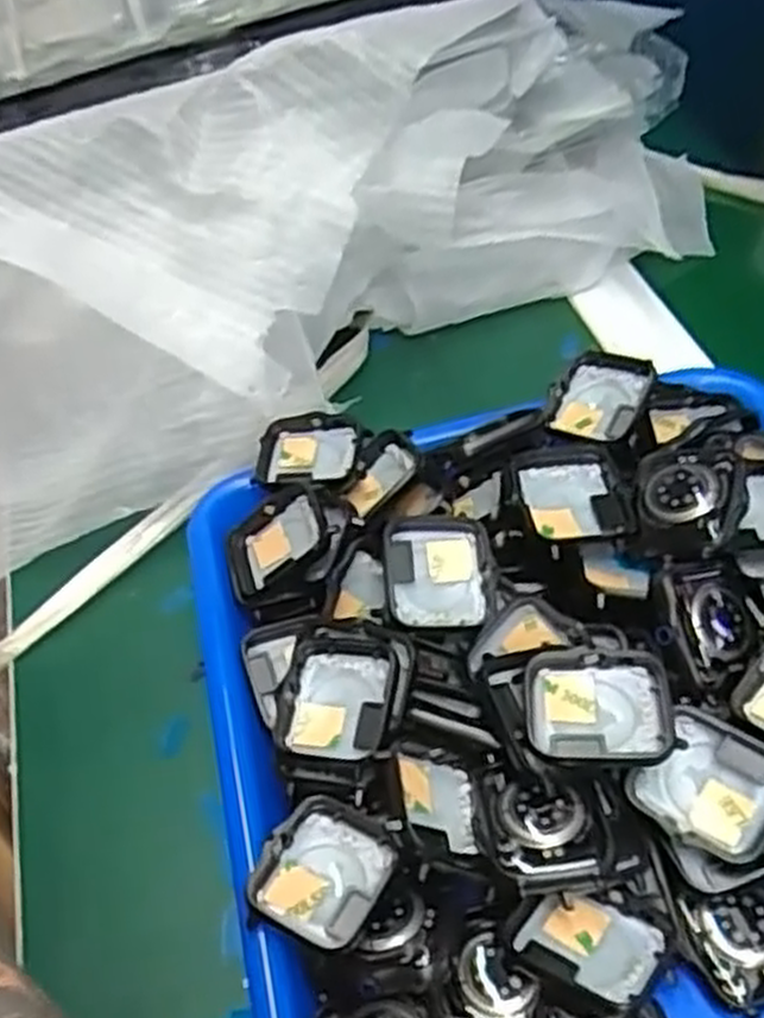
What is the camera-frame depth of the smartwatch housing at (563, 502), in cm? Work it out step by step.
Opposite edges: (511, 496), (623, 496)
Physical size across the view ≈ 4.0 cm
Apparent size = 623 − 511 = 112 px
Focal length ≈ 950 px
Depth = focal length × physical size ÷ apparent size = 950 × 4.0 ÷ 112 = 33.9 cm
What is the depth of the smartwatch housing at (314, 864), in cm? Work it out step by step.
Opposite edges: (356, 812), (288, 933)
Physical size across the view ≈ 4.3 cm
Apparent size = √((356 − 288)² + (933 − 812)²) = 139 px
Depth = focal length × physical size ÷ apparent size = 950 × 4.3 ÷ 139 = 29.4 cm
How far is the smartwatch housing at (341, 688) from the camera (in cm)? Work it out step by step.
Opposite edges: (341, 628), (342, 765)
Physical size across the view ≈ 4.6 cm
Apparent size = √((342 − 341)² + (765 − 628)²) = 137 px
Depth = focal length × physical size ÷ apparent size = 950 × 4.6 ÷ 137 = 31.9 cm
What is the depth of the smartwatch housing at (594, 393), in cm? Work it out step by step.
Opposite edges: (555, 389), (642, 412)
Physical size across the view ≈ 3.8 cm
Apparent size = √((642 − 555)² + (412 − 389)²) = 90 px
Depth = focal length × physical size ÷ apparent size = 950 × 3.8 ÷ 90 = 40.1 cm
